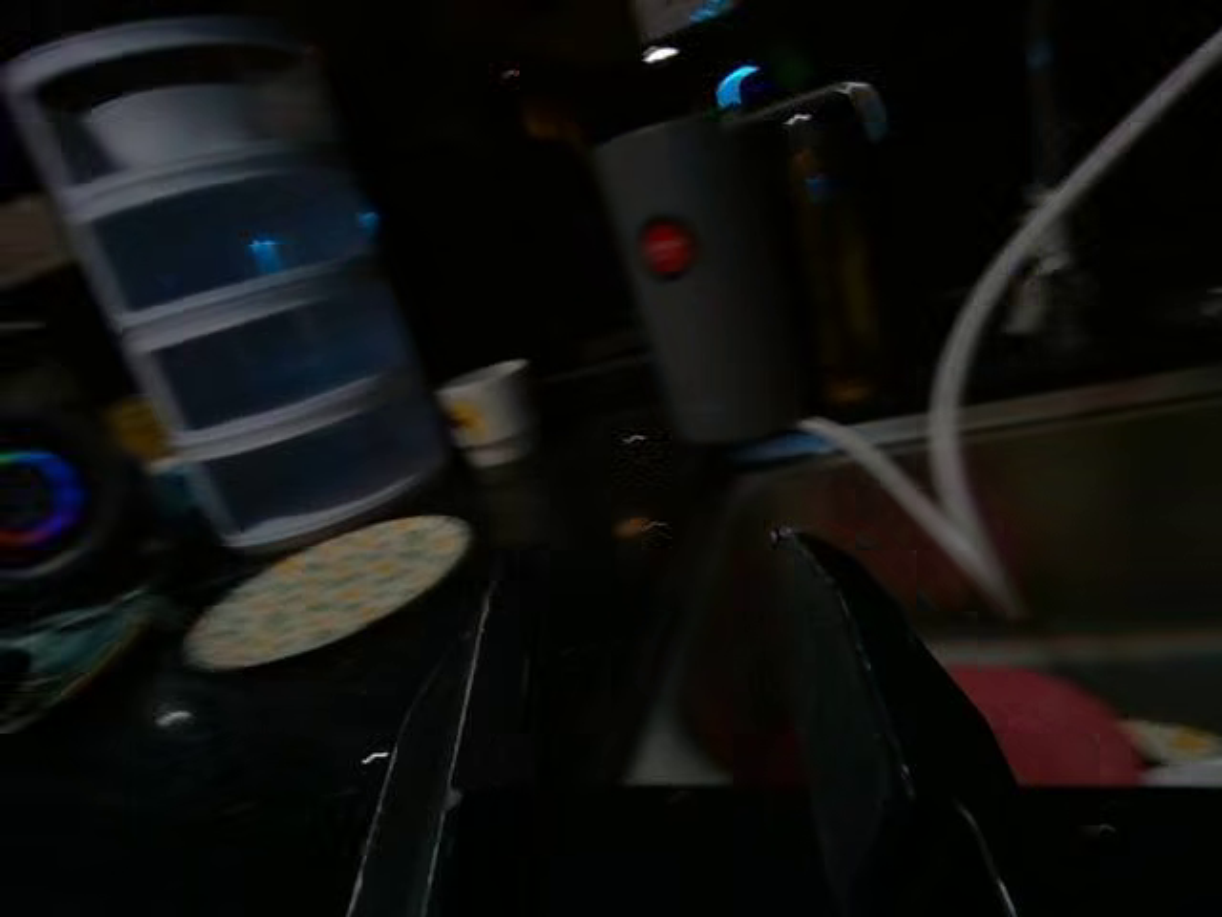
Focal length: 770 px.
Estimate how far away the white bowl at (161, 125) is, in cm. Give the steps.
Physical size ≈ 12.8 cm
Endpoints: (96, 139), (257, 107)
Size in pixels = √((257 - 96)² + (139 - 107)²) = 164 px
Distance = focal length × physical size / size in pixels = 770 × 12.8 / 164 = 60.1 cm
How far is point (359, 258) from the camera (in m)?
0.68
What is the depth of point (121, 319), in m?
0.62
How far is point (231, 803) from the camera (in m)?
0.30
